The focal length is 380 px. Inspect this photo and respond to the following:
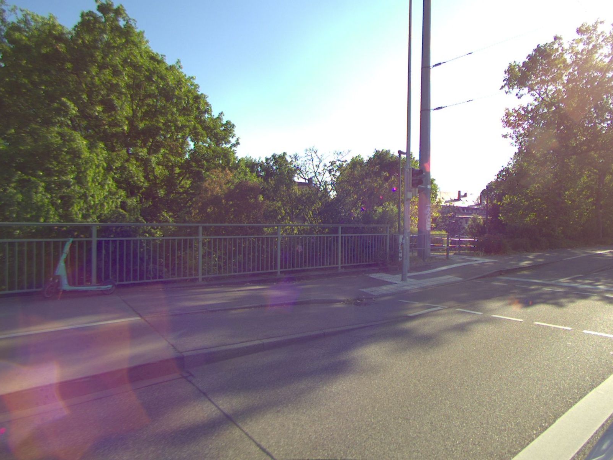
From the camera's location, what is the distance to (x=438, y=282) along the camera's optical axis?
10.4 metres

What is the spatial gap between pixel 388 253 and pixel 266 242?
4577 millimetres

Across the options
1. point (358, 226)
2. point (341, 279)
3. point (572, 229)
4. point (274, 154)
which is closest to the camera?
point (341, 279)

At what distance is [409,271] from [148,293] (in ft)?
25.4

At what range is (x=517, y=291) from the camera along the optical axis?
8.80m

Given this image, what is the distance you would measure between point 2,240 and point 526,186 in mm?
26265

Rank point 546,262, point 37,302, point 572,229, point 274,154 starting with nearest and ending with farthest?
point 37,302 → point 546,262 → point 572,229 → point 274,154

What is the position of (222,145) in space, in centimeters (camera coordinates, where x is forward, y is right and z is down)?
(1653, -358, -348)

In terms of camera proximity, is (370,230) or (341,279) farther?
(370,230)

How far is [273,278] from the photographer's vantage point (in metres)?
9.69

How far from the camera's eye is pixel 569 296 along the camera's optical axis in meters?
8.07

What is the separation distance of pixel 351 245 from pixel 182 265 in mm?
5327

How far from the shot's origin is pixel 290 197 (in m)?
13.0

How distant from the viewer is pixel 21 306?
20.8 ft

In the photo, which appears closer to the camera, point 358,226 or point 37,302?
point 37,302

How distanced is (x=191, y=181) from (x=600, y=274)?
48.0 feet

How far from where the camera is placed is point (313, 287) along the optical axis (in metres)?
9.02

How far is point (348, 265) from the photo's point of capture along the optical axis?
11.7 meters

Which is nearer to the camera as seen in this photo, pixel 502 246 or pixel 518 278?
pixel 518 278

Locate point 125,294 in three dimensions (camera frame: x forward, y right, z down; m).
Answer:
(7.29, -3.36, 1.16)

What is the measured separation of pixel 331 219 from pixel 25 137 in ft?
35.9

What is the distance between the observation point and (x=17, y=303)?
6.55m

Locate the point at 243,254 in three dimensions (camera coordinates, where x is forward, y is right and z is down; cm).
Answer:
(1066, -172, 66)
